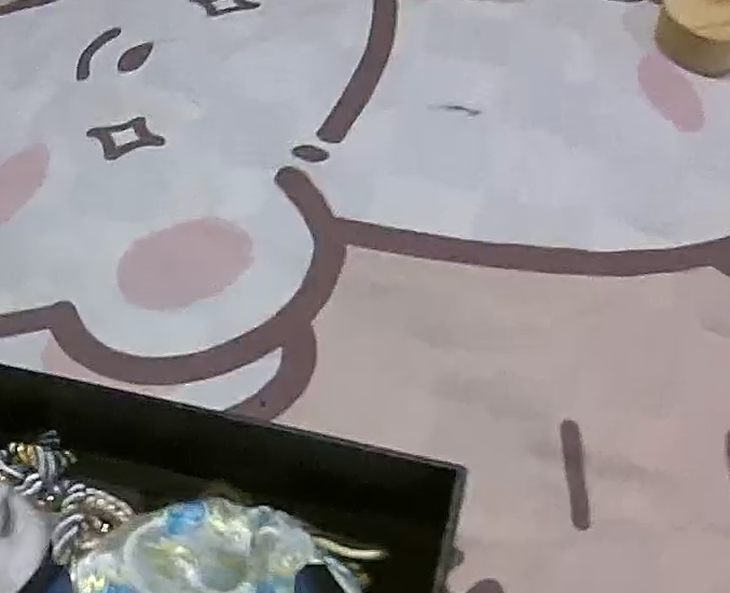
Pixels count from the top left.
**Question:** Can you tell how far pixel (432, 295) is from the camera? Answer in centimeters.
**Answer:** 28.8cm

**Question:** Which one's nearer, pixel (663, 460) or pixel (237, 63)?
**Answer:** pixel (663, 460)

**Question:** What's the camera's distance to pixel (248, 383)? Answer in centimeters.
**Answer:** 27.0cm

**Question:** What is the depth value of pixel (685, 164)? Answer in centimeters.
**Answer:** 32.2cm

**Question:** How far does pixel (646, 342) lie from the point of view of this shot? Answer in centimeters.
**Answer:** 27.7cm

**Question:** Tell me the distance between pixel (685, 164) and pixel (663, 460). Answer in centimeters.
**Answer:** 13.5cm

